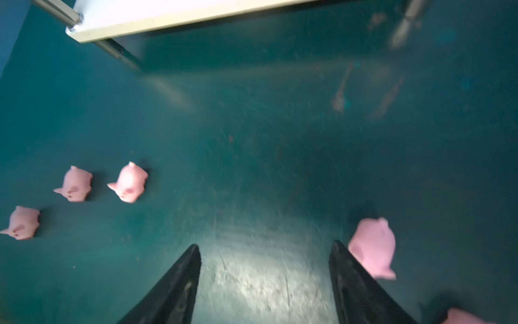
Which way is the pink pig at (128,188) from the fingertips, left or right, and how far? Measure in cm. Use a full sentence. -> Compared with the fingertips, the pink pig at (128,188) sits off to the side by 16.9 cm left.
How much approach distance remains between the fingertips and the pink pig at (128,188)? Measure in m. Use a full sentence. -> Along the gripper's pointing direction, the pink pig at (128,188) lies ahead of the fingertips by 0.132 m.
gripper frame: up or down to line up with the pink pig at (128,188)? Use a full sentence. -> In the gripper's frame, pointing straight at the pink pig at (128,188) requires the gripper to move down.
